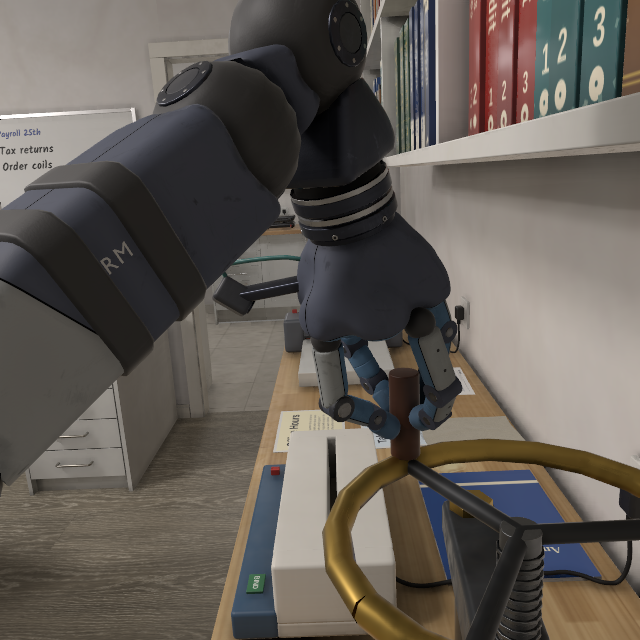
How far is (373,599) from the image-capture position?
289 millimetres

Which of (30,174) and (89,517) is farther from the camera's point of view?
(30,174)

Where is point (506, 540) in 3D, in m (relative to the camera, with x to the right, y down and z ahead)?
(0.109, 0.129, 0.341)

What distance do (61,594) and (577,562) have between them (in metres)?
1.931

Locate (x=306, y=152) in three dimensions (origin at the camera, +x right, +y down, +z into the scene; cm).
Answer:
(-0.7, -8.9, 31.2)

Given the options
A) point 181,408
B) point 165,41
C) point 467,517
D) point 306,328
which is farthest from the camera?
point 181,408

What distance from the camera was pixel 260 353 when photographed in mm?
4835

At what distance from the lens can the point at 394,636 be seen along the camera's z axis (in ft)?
0.888

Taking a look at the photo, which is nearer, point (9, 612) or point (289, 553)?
point (289, 553)

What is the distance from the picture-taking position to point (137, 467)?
9.368 ft

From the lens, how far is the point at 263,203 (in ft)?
0.834

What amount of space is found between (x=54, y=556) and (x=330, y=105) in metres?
2.519

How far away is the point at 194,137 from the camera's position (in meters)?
0.224

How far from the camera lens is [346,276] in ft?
1.085

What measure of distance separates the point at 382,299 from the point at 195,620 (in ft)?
6.431

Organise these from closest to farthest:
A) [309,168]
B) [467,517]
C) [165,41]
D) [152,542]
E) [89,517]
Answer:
[309,168], [467,517], [152,542], [89,517], [165,41]

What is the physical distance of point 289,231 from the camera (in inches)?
219.50

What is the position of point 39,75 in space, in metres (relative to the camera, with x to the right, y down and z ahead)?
(-1.508, -1.315, 3.138)

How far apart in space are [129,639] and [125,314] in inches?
80.30

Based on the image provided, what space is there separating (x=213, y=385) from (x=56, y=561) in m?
1.937

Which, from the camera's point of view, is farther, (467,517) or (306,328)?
(467,517)

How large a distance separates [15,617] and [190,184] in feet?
7.565

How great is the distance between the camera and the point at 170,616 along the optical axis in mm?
1970
